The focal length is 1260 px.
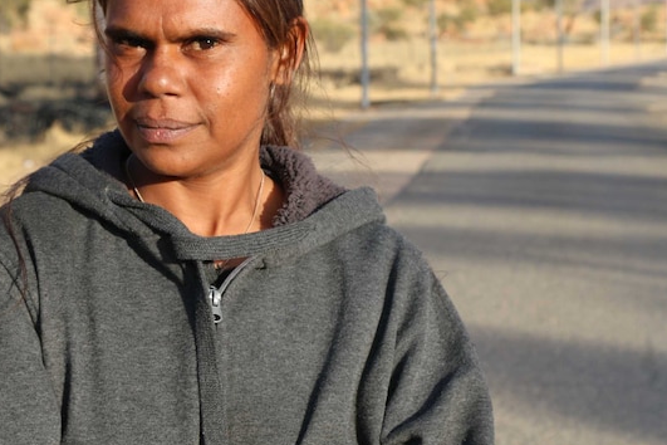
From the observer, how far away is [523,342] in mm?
7003

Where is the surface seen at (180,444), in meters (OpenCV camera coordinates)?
(-0.21, 0.30, 1.70)

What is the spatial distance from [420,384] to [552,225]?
9666mm

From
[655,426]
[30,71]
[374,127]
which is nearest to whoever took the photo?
[655,426]

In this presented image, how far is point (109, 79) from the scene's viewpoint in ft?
6.01

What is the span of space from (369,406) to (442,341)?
0.53 ft

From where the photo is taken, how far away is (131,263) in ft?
5.76

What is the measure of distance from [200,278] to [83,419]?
0.24m

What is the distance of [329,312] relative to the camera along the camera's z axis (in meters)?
1.78

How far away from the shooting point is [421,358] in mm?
1784

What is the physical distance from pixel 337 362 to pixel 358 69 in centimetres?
4541

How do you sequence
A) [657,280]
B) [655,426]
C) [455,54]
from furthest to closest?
1. [455,54]
2. [657,280]
3. [655,426]

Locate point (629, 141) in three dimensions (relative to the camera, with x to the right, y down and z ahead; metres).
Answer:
(4.73, -1.29, 20.02)

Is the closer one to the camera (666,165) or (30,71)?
(666,165)

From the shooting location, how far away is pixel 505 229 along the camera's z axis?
11.1 m

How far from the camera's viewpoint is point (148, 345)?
67.6 inches

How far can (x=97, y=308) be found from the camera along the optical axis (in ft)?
5.61

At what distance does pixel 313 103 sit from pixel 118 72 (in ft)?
2.98

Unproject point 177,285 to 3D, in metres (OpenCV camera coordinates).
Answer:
(-0.21, 0.09, 1.74)

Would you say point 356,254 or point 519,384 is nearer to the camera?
point 356,254

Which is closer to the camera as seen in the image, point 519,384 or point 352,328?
point 352,328

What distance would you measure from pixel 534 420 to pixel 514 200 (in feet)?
24.4

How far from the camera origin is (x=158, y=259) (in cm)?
175
